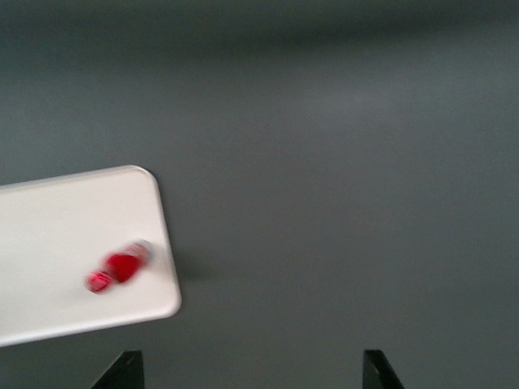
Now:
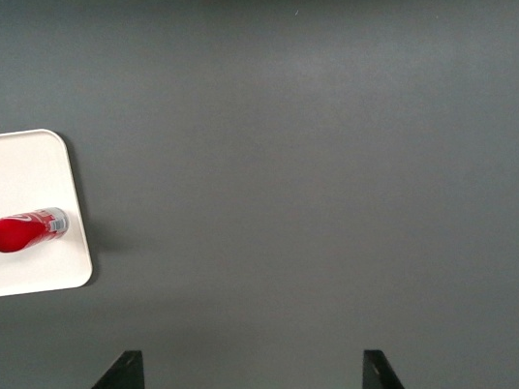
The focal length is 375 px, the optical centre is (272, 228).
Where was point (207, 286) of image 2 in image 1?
[289, 309]
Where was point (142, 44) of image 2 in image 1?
[228, 87]
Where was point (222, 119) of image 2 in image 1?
[301, 152]
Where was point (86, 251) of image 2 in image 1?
[175, 280]
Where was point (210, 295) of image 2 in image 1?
[291, 317]
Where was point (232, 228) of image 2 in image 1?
[312, 253]
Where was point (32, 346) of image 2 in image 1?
hidden
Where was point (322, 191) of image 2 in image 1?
[394, 214]
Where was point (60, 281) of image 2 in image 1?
[147, 310]
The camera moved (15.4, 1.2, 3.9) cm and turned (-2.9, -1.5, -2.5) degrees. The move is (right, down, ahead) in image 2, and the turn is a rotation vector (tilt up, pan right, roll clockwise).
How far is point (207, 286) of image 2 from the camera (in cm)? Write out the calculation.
Match in image 1: (289, 309)
Lens distortion: small
Without the rotation = (289, 309) rotated by (2.9, 1.5, 2.5) degrees = (296, 290)
Parallax in x = 296 - 207 = 89 px
Pixels from centre = 296 - 272 = 24 px
Depth = (focal length * move right - pixels from centre * move ahead) / parallax = (375 * 15.4 - 24 * 3.9) / 89 = (5775 - 93.6) / 89 = 5681.4 / 89 = 63.8 cm
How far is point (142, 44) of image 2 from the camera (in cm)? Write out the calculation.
Match in image 1: (228, 87)
Lens distortion: small
Without the rotation = (228, 87) rotated by (2.9, 1.5, 2.5) degrees = (244, 64)
Parallax in x = 244 - 142 = 102 px
Pixels from centre = 244 - 272 = -28 px
Depth = (focal length * move right - pixels from centre * move ahead) / parallax = (375 * 15.4 - (-28) * 3.9) / 102 = (5775 - (-109.2)) / 102 = 5884.2 / 102 = 57.7 cm
